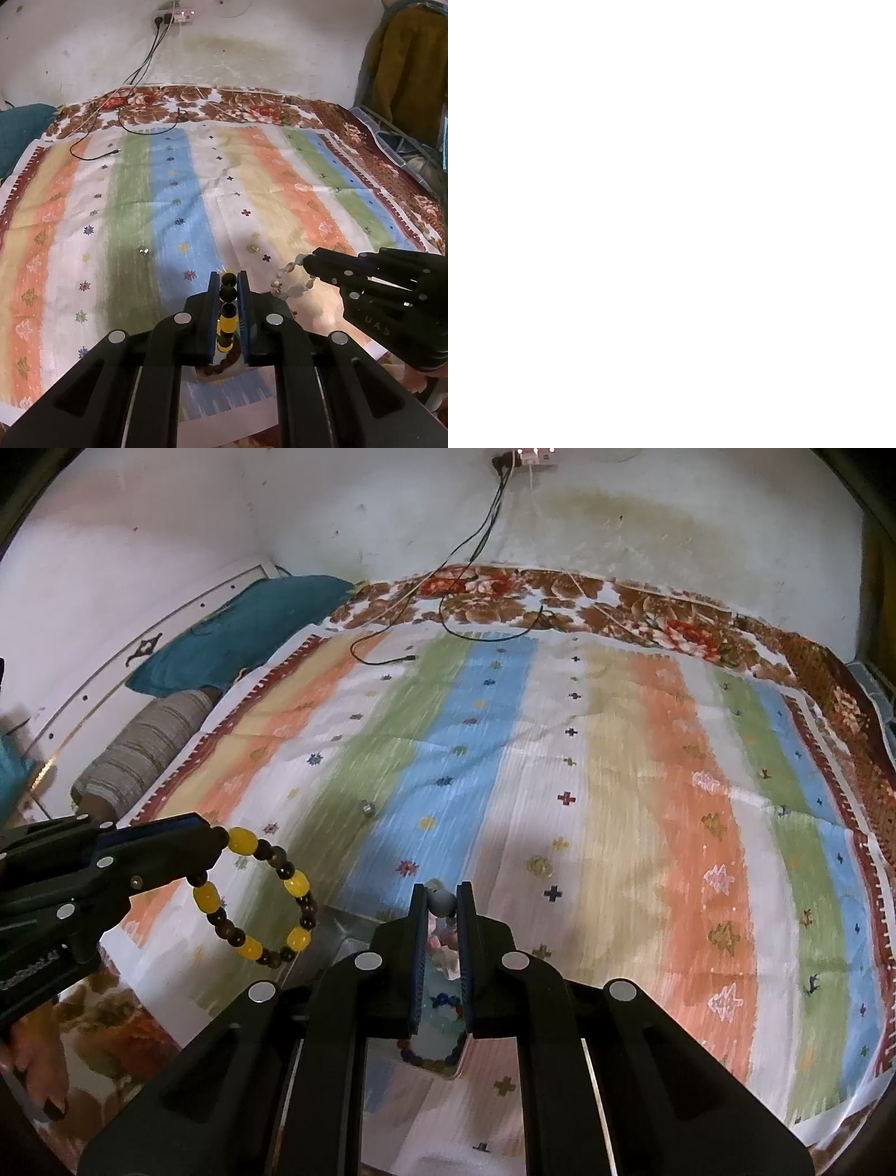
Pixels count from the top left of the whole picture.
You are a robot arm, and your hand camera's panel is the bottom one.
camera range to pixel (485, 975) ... 0.076 meters
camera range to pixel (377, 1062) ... 0.212 meters
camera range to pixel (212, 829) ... 0.110 meters
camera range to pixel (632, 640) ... 0.609 meters
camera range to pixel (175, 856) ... 0.093 meters
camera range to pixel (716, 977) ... 0.214 meters
